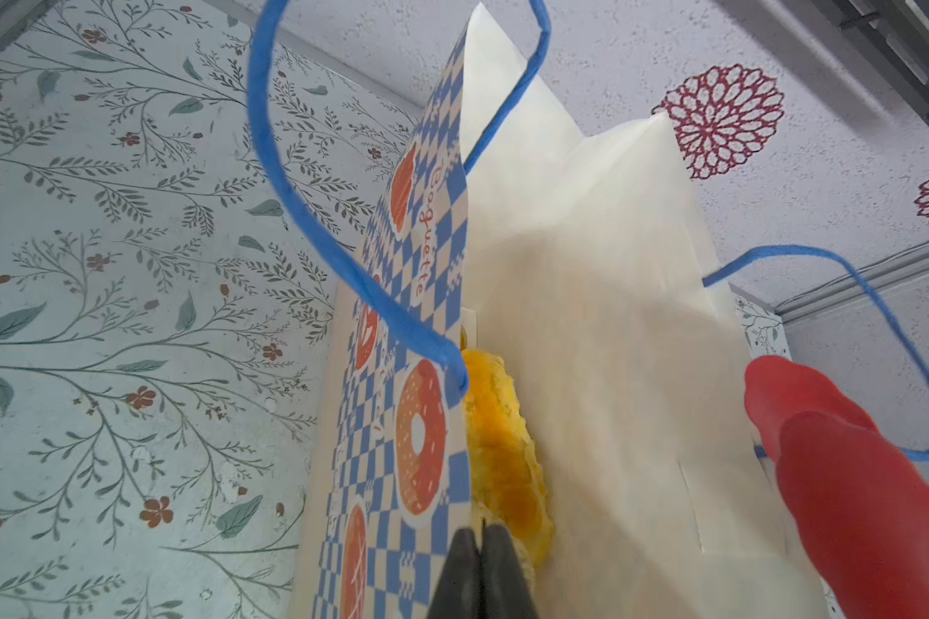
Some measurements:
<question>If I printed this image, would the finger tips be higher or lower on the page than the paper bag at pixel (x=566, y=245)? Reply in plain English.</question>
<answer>The finger tips are lower in the image.</answer>
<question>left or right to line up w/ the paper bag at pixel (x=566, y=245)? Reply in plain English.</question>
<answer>Pretty sure it's right.</answer>
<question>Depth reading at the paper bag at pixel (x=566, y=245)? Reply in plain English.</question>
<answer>I'd estimate 0.30 m.</answer>
